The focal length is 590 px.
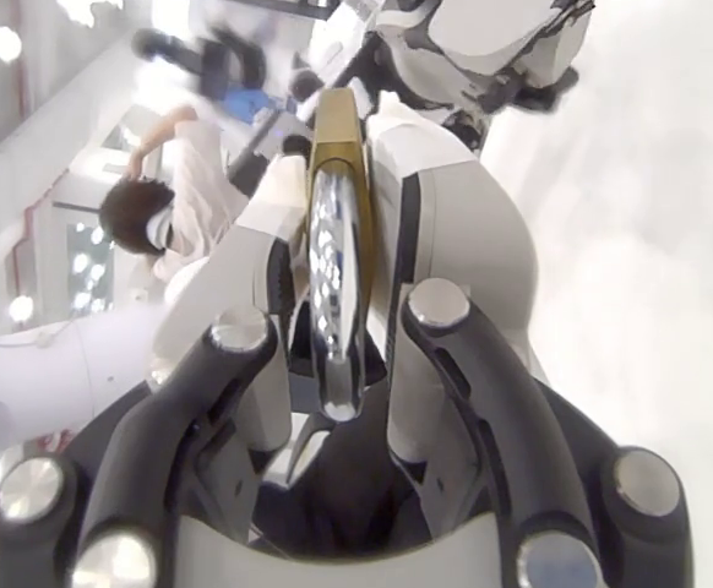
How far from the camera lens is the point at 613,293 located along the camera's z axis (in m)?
0.351

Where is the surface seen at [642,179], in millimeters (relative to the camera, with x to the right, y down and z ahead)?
(163, -64, 326)

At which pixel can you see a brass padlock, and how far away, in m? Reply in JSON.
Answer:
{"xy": [332, 195], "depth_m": 0.104}

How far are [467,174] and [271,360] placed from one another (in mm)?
44

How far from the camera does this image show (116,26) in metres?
5.512

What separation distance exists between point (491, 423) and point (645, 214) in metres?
0.290

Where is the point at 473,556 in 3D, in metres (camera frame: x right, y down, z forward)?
(0.012, 0.027, 0.068)

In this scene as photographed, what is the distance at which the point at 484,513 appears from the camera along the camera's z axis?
7.6 centimetres

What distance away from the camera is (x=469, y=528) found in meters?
0.070

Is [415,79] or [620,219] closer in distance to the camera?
[415,79]

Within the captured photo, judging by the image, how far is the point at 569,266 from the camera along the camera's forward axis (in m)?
0.405

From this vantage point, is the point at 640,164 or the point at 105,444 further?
the point at 640,164

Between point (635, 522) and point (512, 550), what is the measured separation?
0.058 feet

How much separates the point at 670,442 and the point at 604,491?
25.5 centimetres

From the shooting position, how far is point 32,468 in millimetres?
78

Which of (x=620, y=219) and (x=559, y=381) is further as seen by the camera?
(x=559, y=381)

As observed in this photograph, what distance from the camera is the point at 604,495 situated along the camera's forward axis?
76 mm

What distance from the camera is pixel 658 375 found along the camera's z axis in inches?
12.10
